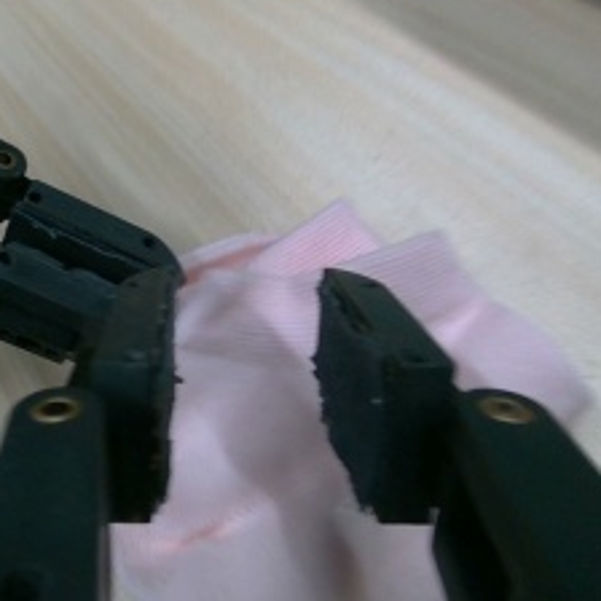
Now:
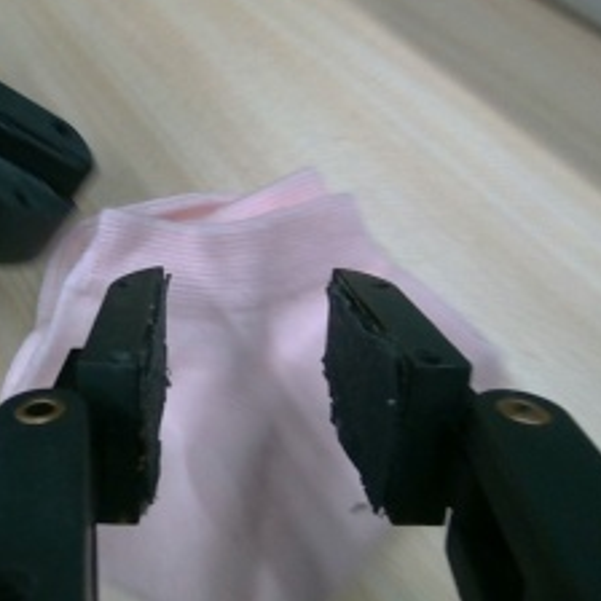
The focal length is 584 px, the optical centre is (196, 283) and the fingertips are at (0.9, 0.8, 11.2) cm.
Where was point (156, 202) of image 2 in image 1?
[207, 249]
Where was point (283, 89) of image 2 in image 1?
[315, 113]
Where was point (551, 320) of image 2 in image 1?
out of view
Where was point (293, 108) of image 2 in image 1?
[327, 131]
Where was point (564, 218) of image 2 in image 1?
out of view
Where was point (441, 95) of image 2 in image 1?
[475, 102]
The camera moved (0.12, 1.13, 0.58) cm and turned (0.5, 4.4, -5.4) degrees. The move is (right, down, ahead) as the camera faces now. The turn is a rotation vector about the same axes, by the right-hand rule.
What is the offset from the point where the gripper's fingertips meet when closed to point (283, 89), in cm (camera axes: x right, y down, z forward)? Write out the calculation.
Match in image 1: (315, 113)
Lens distortion: small
With the camera's turn undone = (315, 113) rotated by (-0.5, -4.4, 5.4) degrees = (284, 130)
Shift in y = 130 - 89 = 41 px
Pixels from centre = 130 - 283 = -153 px
Depth = (focal length * move down - pixels from centre * move ahead) / shift = (584 * 1.13 - (-153) * 0.58) / 41 = (659.92 - (-88.74)) / 41 = 748.66 / 41 = 18.3 cm
Right of the camera = (x - centre x) * depth / focal length = (283 - 196) * 18.3 / 584 = 2.7 cm
Down from the camera = (y - centre y) * depth / focal length = (89 - 283) * 18.3 / 584 = -6.1 cm
From the fingertips = (right, down, depth) - fingertips = (2.7, -6.1, 18.3) - (0.9, 0.8, 11.2) = (1.8, -6.9, 7.1) cm
Between the fingers? no
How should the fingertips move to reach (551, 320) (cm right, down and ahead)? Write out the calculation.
Match in image 1: out of view, so can't triangulate
Estimated depth ≈ 13.9 cm
Right of the camera = (x - centre x) * depth / focal length = (551 - 196) * 13.9 / 584 = 8.4 cm
Down from the camera = (y - centre y) * depth / focal length = (320 - 283) * 13.9 / 584 = 0.9 cm
From the fingertips = (right, down, depth) - fingertips = (8.4, 0.9, 13.9) - (0.9, 0.8, 11.2) = (7.5, 0.1, 2.7) cm
Between the fingers? no
